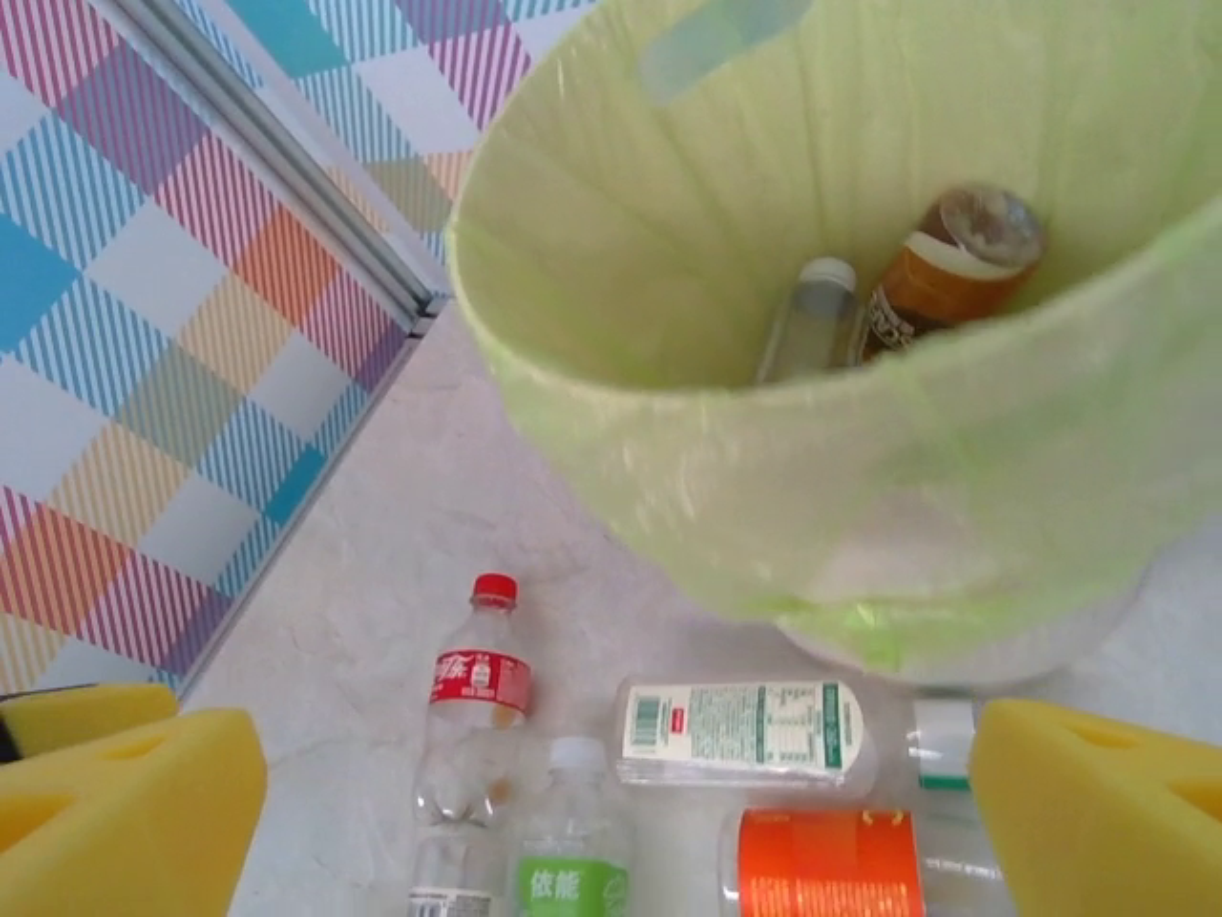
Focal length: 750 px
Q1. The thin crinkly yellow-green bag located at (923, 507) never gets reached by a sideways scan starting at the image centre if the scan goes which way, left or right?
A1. left

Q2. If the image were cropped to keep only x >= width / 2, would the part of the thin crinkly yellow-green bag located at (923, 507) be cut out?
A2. no

